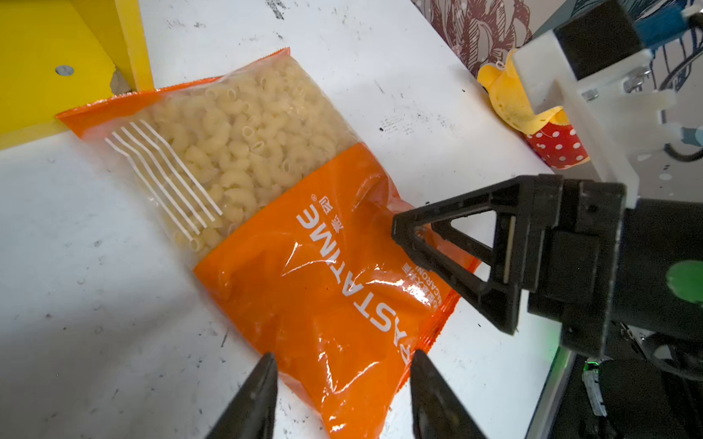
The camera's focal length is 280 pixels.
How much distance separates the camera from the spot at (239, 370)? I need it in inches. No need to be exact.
7 inches.
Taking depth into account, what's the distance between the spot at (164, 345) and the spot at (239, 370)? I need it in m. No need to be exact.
0.05 meters.
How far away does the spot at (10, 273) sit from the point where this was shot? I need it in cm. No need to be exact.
15 centimeters.
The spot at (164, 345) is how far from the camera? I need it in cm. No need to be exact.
17 centimeters.
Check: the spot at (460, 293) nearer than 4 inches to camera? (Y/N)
N.
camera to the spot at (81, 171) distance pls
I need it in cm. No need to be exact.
18 centimeters.
